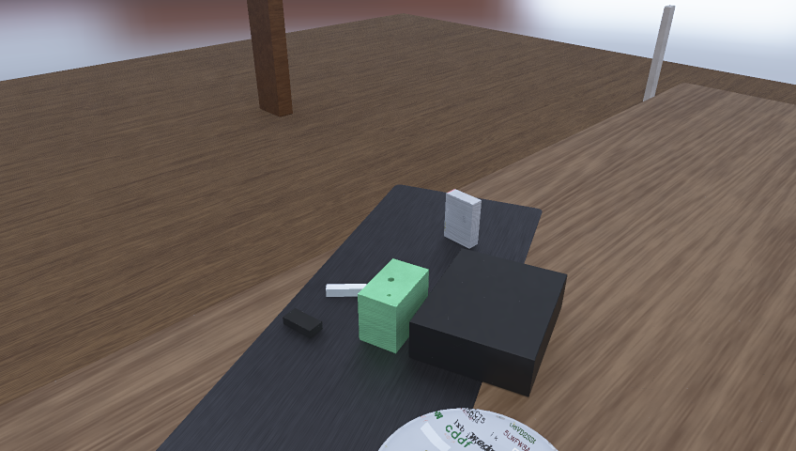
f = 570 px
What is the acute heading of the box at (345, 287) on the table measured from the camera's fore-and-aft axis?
Approx. 88 degrees.

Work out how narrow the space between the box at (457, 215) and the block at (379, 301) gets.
Approx. 6.3 inches.

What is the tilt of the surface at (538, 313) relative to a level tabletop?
Approx. 0 degrees.

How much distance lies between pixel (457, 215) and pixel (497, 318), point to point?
Approx. 9.3 inches.

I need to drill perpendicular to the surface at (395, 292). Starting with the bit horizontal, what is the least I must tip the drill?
Approx. 90 degrees.

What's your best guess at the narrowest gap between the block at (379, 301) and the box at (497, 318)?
Approx. 0.4 inches.

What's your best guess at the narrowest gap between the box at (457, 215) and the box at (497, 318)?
Approx. 3.1 inches.

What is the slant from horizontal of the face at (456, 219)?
Approx. 90 degrees.

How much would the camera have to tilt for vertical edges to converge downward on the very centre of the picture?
Approx. 60 degrees.

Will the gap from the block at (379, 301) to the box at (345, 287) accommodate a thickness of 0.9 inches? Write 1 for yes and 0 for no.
1

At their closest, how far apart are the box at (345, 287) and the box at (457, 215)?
Approx. 6.8 inches.

